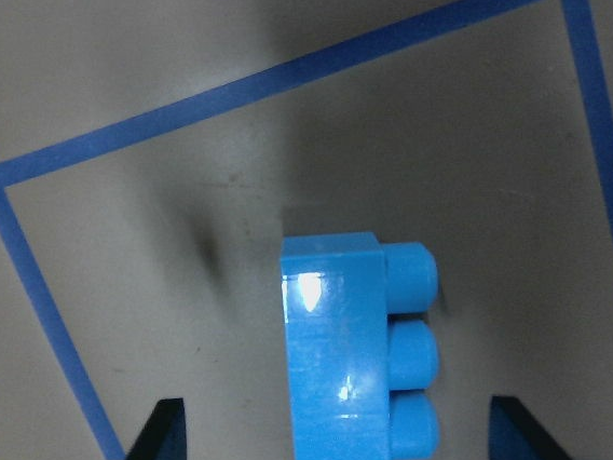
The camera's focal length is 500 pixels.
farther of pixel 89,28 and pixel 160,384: pixel 160,384
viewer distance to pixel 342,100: 7.5in
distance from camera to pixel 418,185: 7.8in
